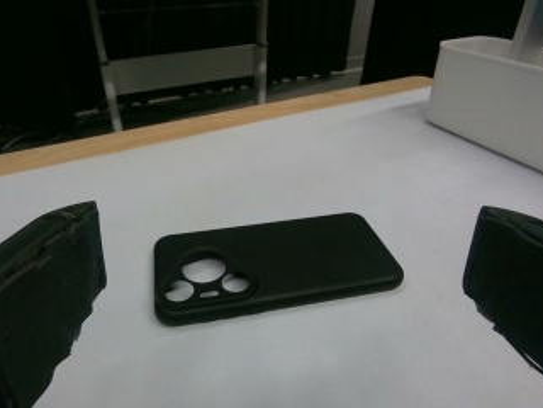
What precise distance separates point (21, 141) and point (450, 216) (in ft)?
6.423

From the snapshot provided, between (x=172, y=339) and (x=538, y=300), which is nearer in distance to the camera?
(x=538, y=300)

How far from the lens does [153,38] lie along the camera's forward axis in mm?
1744

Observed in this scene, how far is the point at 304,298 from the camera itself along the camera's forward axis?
0.233 meters

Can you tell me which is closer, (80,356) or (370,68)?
(80,356)

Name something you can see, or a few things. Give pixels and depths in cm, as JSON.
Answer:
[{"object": "black phone case", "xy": [275, 264], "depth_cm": 24.9}]

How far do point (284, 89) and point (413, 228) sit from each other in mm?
2303

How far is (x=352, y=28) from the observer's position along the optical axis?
2666 mm

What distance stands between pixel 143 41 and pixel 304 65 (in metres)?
1.221

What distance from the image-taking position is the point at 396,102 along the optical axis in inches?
21.57

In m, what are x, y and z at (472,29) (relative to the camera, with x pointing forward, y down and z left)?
(1.198, -0.550, -0.634)

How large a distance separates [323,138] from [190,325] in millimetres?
288

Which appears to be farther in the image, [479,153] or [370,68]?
[370,68]

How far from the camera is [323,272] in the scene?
24.6cm

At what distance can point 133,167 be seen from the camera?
36.5 cm

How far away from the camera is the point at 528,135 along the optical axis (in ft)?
1.265

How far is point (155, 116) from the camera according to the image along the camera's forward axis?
2.024 metres

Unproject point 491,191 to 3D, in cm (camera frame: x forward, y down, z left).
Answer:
(35.9, -1.2, -20.7)
